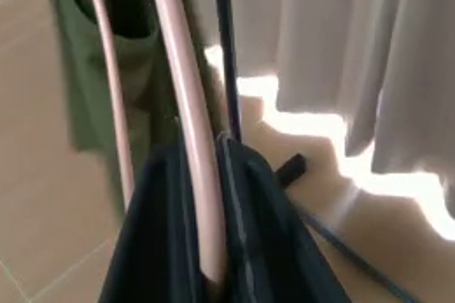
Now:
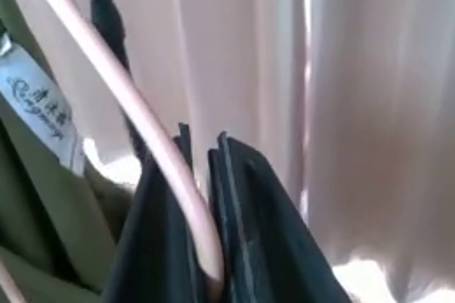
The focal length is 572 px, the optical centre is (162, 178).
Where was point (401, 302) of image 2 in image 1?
out of view
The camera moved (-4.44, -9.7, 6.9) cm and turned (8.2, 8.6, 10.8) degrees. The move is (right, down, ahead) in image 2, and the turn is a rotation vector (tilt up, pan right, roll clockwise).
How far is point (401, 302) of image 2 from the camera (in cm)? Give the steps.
Match in image 1: out of view, so can't triangulate
Estimated depth ≈ 111.5 cm
